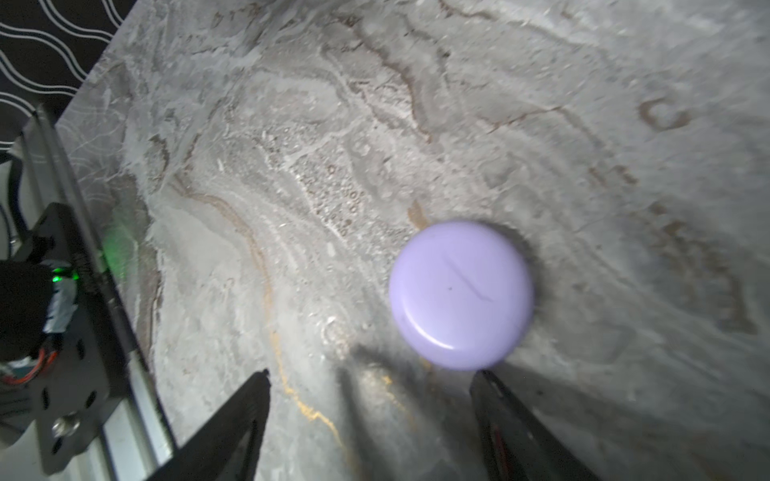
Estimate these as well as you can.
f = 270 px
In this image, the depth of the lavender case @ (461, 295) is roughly 9.1 cm.
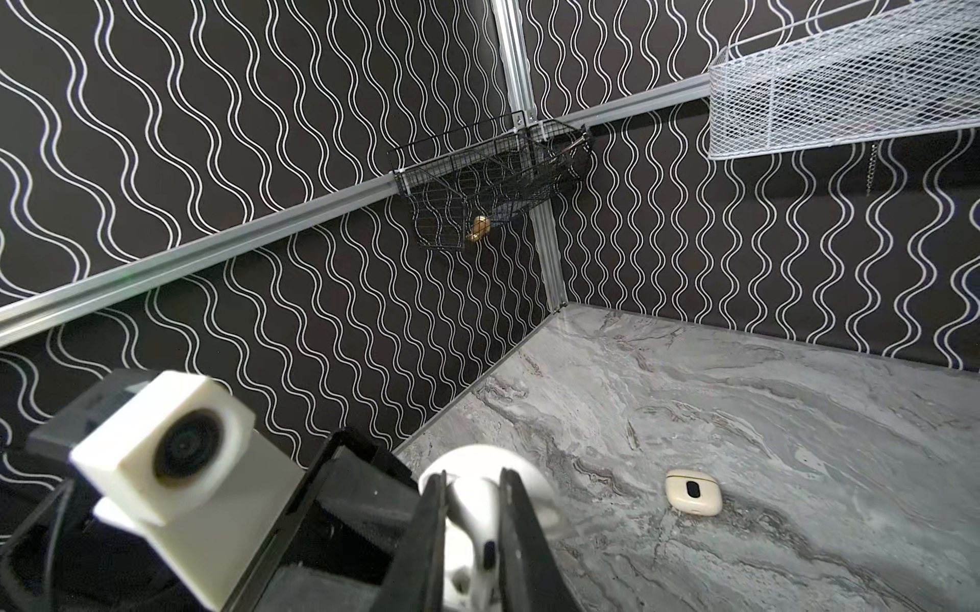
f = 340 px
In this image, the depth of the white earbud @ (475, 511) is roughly 7.7 cm.
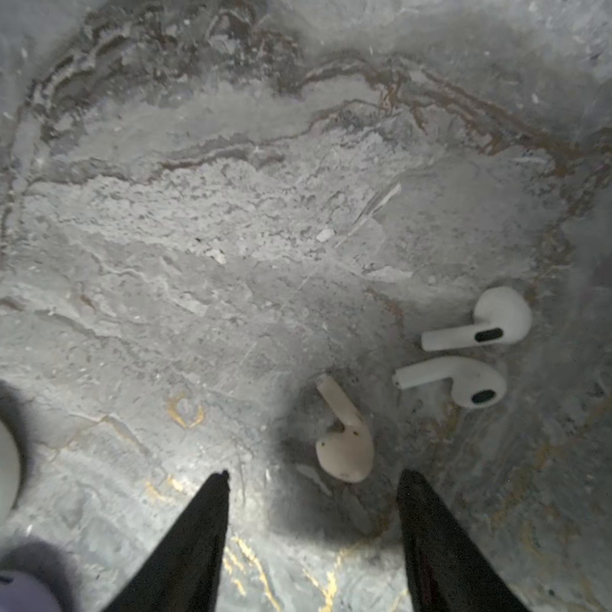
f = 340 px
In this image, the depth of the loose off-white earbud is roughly 10.5 cm.
